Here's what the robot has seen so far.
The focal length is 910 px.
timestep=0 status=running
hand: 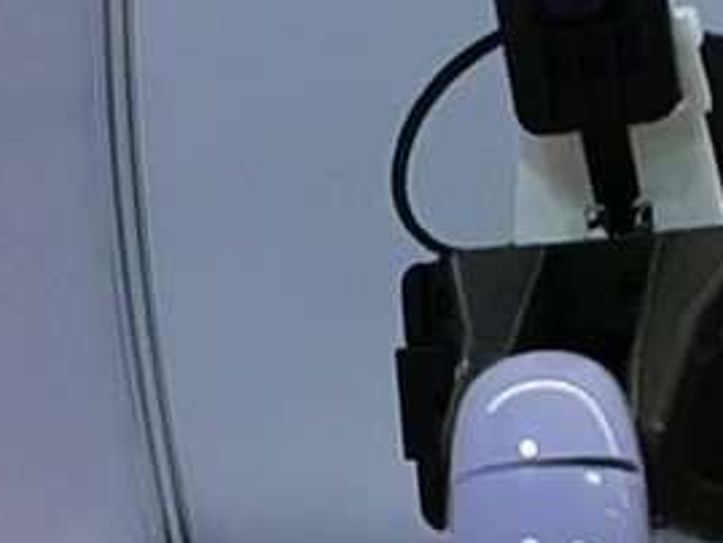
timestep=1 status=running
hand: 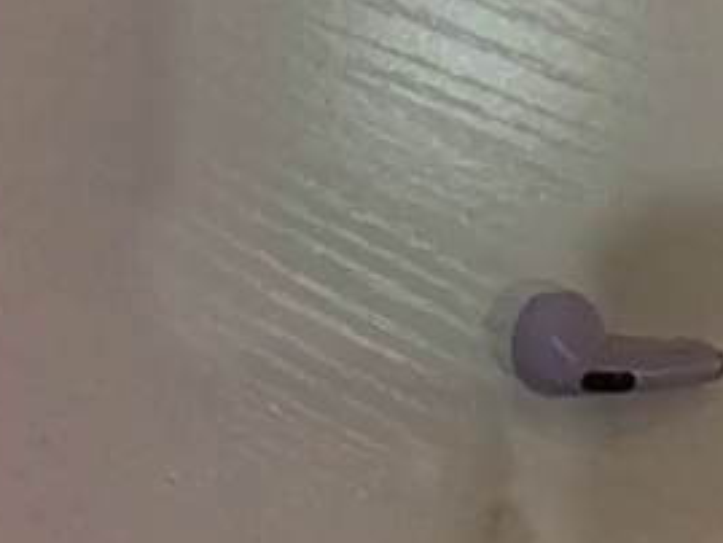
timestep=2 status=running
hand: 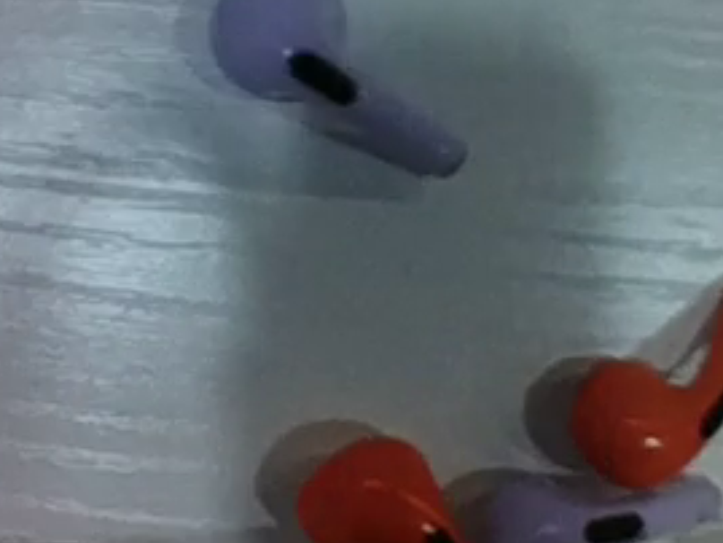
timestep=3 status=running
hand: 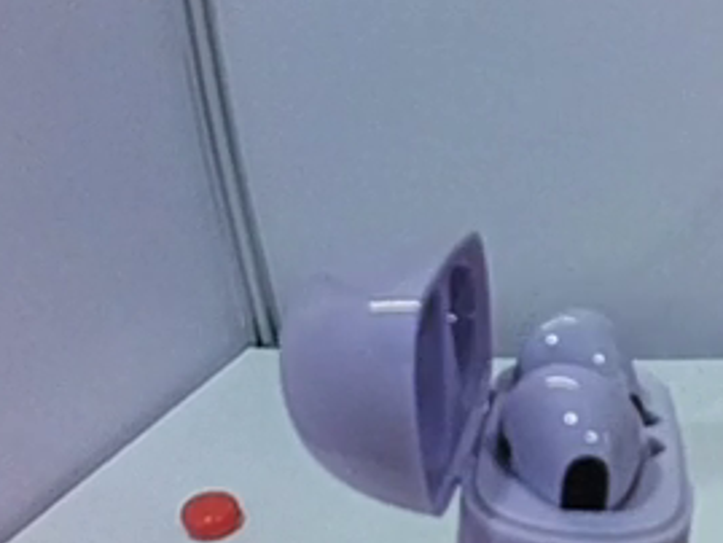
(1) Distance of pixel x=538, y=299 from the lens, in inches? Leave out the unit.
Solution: 37.1
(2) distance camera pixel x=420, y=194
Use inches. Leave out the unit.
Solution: 37.9
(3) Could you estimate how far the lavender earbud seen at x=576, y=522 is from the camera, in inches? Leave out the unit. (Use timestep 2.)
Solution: 3.9
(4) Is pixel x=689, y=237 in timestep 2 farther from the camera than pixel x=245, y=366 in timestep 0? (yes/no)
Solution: no
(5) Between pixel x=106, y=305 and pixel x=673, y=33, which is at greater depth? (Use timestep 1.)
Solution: pixel x=106, y=305
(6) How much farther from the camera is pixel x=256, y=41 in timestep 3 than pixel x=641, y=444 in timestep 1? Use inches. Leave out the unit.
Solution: 33.3
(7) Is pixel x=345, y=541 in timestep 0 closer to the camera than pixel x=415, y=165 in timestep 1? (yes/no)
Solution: no
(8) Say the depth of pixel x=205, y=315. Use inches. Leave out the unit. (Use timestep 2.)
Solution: 4.1
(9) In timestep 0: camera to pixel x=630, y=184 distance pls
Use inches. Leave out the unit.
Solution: 7.9
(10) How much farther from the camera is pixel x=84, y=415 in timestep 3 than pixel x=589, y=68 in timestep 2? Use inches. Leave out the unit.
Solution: 29.7
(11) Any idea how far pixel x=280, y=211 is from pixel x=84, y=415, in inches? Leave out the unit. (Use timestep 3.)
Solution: 13.1
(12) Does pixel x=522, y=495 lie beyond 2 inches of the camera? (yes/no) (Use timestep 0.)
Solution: yes
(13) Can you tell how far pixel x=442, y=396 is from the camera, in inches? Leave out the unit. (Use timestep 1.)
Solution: 5.8
